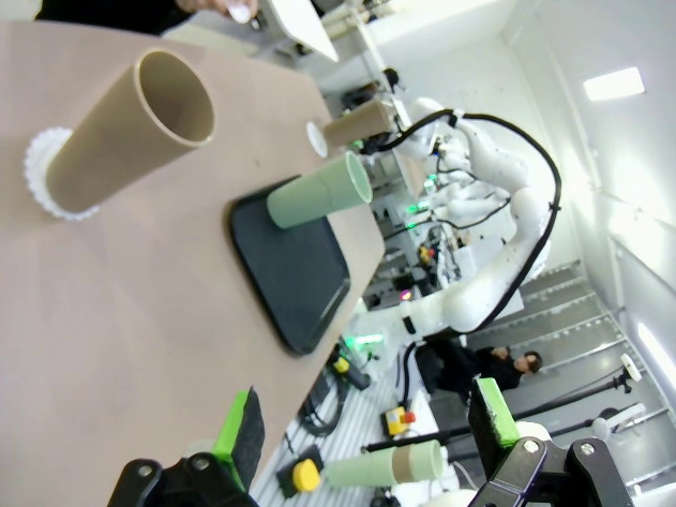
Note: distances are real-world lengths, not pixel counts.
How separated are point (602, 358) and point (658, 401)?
3.152 ft

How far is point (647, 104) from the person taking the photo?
224.1cm

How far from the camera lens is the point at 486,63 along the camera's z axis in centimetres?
417.1

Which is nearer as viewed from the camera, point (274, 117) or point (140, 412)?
point (140, 412)

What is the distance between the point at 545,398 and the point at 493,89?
3618mm

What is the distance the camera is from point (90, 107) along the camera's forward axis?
35.0 cm

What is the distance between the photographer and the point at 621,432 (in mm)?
2701

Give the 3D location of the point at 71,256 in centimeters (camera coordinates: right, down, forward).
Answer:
(-23.9, 0.2, 29.2)

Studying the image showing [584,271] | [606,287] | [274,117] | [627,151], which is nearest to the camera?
[274,117]

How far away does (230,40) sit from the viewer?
2524 mm

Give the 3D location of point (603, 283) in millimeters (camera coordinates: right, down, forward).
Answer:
(3421, 374, 4203)

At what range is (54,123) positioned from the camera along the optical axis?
0.982 feet

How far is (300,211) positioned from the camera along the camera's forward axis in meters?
0.622

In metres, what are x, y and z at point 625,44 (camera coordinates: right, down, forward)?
(2.274, -1.667, 2.150)

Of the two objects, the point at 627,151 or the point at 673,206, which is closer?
the point at 673,206

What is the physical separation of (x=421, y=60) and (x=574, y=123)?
191.6 cm

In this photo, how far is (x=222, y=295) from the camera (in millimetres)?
474

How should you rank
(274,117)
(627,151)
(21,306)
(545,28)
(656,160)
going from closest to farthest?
(21,306) → (274,117) → (656,160) → (627,151) → (545,28)

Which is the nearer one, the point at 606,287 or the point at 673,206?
the point at 673,206

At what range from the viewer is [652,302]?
3.141 metres

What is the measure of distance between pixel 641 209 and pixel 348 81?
328.7cm

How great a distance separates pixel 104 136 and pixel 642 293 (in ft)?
15.403

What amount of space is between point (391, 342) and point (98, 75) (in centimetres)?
98.9
